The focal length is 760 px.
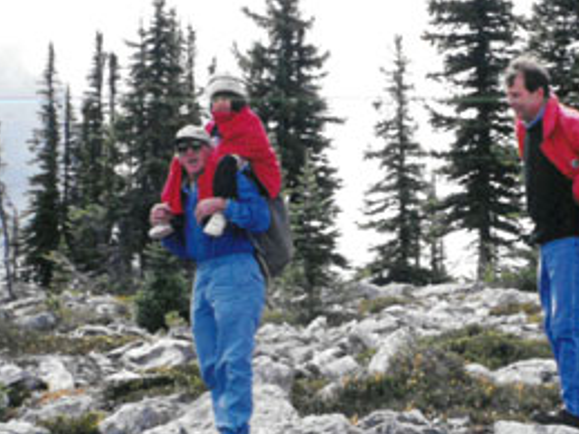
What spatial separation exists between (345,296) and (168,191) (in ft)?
31.2

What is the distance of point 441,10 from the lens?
2642 cm

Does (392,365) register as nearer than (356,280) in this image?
Yes

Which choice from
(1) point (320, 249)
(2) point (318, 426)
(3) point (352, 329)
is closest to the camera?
(2) point (318, 426)

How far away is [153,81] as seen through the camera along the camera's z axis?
32.1m

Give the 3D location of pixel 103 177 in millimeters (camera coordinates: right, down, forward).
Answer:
(-8344, -1764, 35471)

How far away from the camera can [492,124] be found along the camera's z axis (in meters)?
25.2

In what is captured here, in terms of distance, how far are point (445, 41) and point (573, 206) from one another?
22638 mm

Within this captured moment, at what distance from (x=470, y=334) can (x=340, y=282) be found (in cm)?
620

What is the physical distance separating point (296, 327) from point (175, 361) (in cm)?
371

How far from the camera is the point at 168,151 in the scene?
28.6 m

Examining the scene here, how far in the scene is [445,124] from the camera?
25.6 m

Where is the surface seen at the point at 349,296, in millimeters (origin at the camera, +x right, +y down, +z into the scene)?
(1221, 1581, 15101)

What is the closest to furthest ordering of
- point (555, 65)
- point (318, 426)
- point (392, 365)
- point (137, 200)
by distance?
point (318, 426) < point (392, 365) < point (555, 65) < point (137, 200)

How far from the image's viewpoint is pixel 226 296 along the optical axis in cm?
544

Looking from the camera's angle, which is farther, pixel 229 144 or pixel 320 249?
pixel 320 249

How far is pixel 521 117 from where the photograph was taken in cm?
541

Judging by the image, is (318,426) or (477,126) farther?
(477,126)

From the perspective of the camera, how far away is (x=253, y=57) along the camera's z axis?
103ft

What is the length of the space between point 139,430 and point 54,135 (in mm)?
47938

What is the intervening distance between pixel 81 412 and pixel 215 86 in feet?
12.8

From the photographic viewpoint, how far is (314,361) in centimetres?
876

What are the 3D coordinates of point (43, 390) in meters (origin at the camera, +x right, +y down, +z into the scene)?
(-2.79, 1.99, 8.94)
